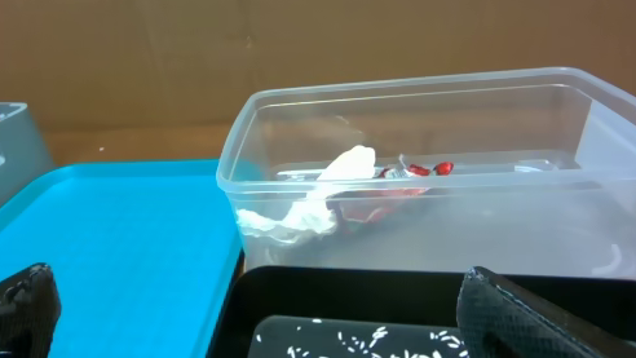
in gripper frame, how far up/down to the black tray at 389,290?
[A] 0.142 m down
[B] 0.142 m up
A
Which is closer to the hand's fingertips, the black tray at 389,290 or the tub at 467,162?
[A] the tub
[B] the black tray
B
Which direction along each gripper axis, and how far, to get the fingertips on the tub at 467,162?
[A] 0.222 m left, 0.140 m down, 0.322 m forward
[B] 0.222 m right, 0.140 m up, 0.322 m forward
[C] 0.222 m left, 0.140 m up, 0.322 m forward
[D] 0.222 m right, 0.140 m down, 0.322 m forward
D
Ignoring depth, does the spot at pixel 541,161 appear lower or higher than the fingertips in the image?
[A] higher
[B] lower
A
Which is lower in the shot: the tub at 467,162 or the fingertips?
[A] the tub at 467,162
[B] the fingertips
B
